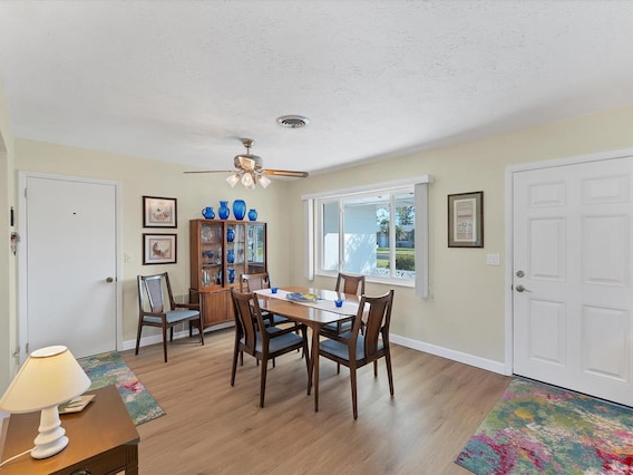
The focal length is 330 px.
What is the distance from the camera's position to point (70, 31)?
1670mm

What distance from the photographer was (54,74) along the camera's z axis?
6.85 feet

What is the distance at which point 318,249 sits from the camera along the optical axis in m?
5.29

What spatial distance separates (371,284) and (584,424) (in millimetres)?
2536

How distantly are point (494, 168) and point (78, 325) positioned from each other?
479 cm

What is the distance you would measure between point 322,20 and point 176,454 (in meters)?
2.66

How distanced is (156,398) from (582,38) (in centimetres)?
385

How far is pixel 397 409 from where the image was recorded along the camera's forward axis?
2596 mm

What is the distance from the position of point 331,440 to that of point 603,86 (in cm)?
306

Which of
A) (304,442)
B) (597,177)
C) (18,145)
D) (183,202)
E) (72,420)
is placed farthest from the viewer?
(183,202)

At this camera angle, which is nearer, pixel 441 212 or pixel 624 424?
pixel 624 424

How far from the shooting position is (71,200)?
366cm

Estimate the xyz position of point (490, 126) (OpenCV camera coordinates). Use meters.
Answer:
(1.61, -1.02, 2.95)

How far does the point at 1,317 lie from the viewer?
2655 mm

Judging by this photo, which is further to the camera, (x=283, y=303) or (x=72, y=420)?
(x=283, y=303)

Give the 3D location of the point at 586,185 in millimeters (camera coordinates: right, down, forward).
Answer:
(2293, -439, 2703)

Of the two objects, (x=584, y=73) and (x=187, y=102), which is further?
(x=187, y=102)

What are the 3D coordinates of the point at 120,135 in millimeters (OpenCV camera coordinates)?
(-1927, -1007, 3264)

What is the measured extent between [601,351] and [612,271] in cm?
67

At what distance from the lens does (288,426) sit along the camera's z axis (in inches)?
94.7

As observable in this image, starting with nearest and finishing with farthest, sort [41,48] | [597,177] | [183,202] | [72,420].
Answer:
1. [72,420]
2. [41,48]
3. [597,177]
4. [183,202]

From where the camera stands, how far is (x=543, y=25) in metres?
1.57

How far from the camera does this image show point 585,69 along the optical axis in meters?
1.97
